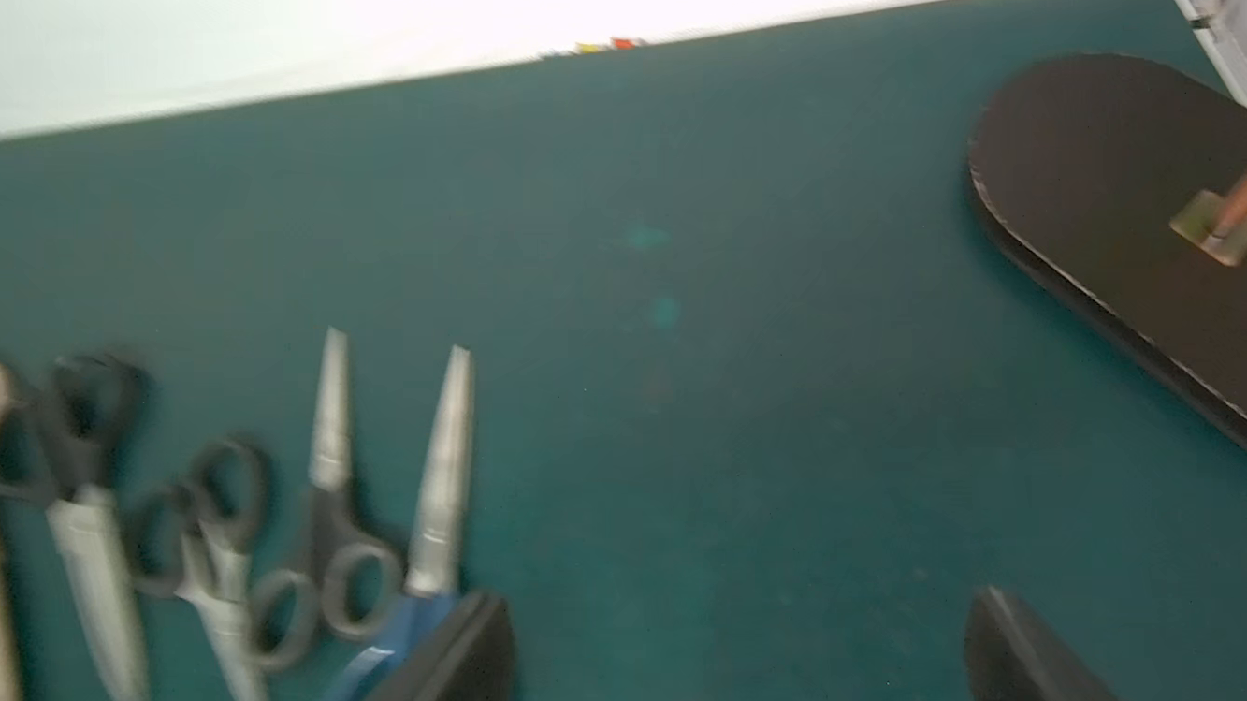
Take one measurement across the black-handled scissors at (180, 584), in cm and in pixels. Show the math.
Real size ≈ 5.0 cm
Edges: (135, 585), (247, 584)
Size in pixels = sqrt((247 - 135)^2 + (585 - 584)^2) = 112 px
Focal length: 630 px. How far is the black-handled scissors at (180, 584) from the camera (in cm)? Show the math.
Depth = focal length * real size / size in pixels = 630 * 5.0 / 112 = 28.1 cm
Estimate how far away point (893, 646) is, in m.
0.231
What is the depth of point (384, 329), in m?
0.320
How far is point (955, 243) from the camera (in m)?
0.310
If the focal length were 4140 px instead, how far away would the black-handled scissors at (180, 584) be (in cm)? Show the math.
Depth = focal length * real size / size in pixels = 4140 * 5.0 / 112 = 184.8 cm
